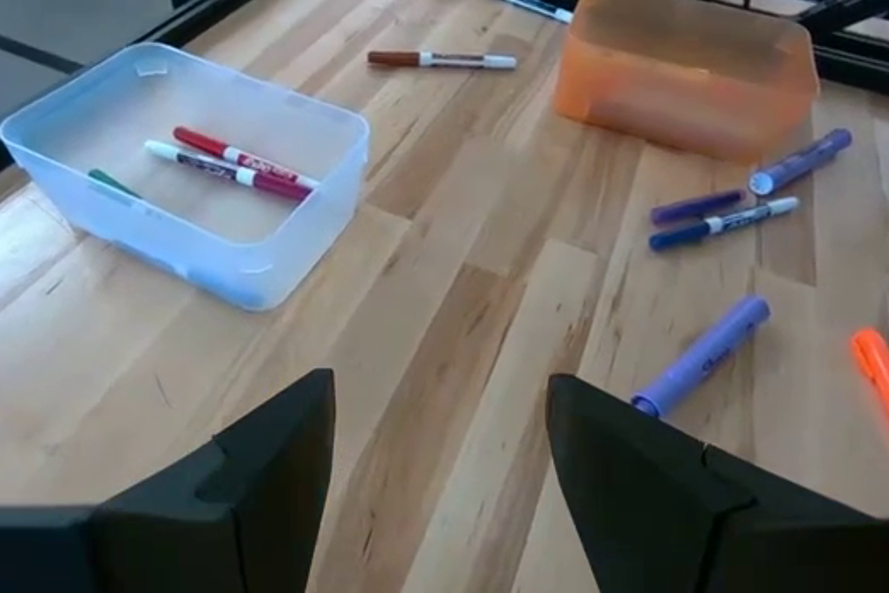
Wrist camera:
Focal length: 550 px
Question: To slide the blue marker seen at (x=714, y=224) to the horizontal centre of the photo, which way should it move, left or right?
Answer: Left.

Question: Cropping slivers off the image's upper edge, which object is lost sooner, the orange marker seen at (x=872, y=356) or the blue marker seen at (x=714, y=224)?
Answer: The blue marker.

Question: To push the purple marker seen at (x=658, y=399) away from the orange marker seen at (x=872, y=356), should I put my hand on the right or left side of the purple marker seen at (x=658, y=399), as seen from the camera?
Answer: Right.

Question: If a spotlight crossed the photo starting at the left edge, would it light the orange marker seen at (x=872, y=356) after or before lighting the centre?
Answer: After.

Question: If y grows downward from the top of the photo, does the blue marker seen at (x=714, y=224) have a smaller y than the orange marker seen at (x=872, y=356)?
Answer: Yes.

